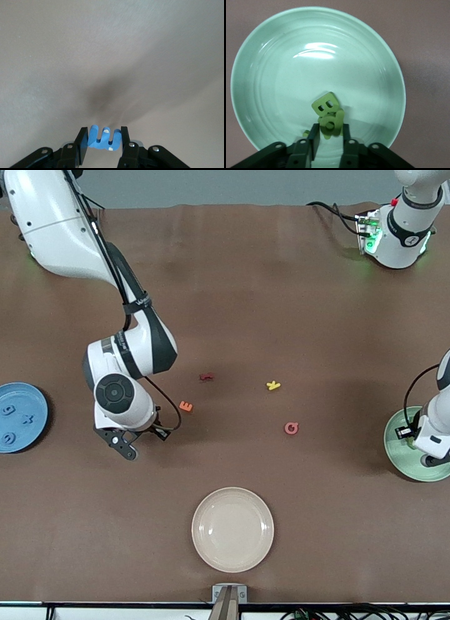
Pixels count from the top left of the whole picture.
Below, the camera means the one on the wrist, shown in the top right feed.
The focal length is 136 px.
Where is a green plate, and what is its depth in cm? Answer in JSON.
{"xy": [268, 69], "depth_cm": 16.8}
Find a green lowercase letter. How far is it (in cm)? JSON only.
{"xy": [333, 124], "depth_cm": 14.7}
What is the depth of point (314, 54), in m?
0.162
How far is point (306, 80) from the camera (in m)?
0.170
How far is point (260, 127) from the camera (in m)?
0.180
